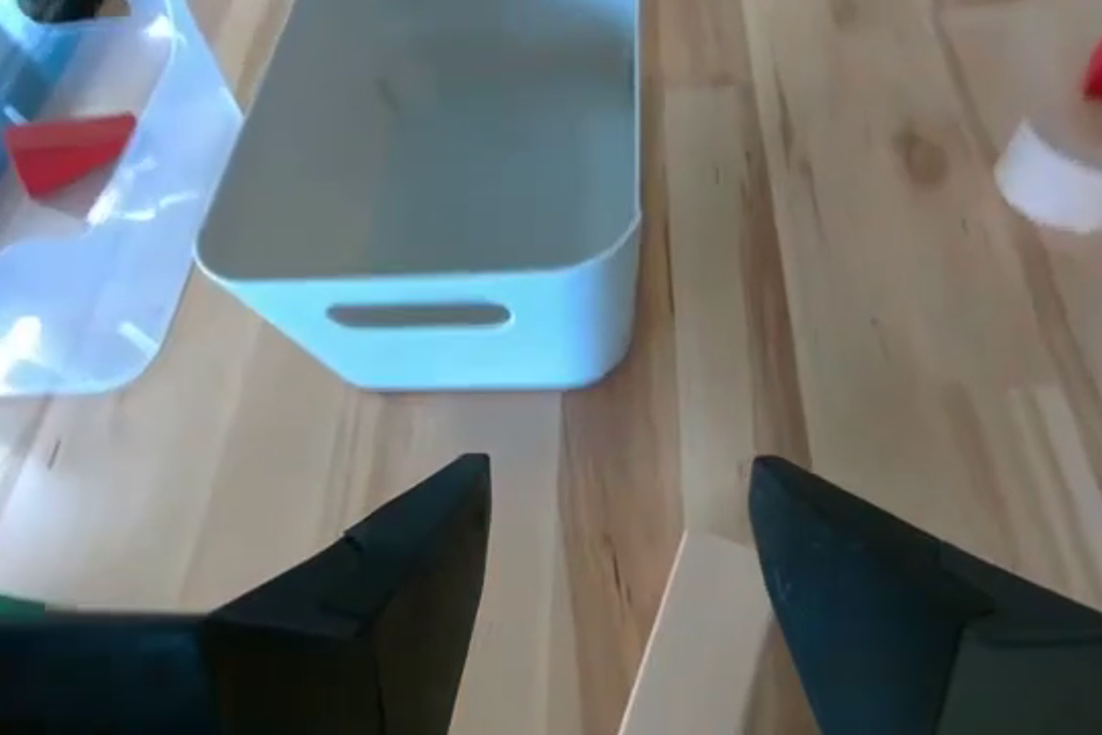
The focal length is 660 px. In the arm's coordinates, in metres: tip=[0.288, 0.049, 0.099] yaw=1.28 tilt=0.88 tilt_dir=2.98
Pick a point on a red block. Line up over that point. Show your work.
Red block: at (62, 150)
Spot straight below the gripper: (661, 615)
Gap right in the picture ≈ -0.294 m
Gap up in the picture ≈ 0.232 m
Picture right, in the arm's axes = (cos(yaw), sin(yaw)) = (cos(1.28), sin(1.28)) = (0.287, 0.958)
Picture up, in the arm's axes = (-sin(yaw), cos(yaw)) = (-0.958, 0.287)
Move = gap right × picture right + gap up × picture up = -0.294 × (0.287, 0.958) + 0.232 × (-0.958, 0.287) = (-0.307, -0.215) m
Target = tip + move = (0.288, 0.049) + (-0.307, -0.215) = (-0.019, -0.166) m
Distance to move = √((-0.307)² + (-0.215)²) = 0.375 m
Lined up before the move (within 0.02 m)? 0.375 ≥ 0.02, so no
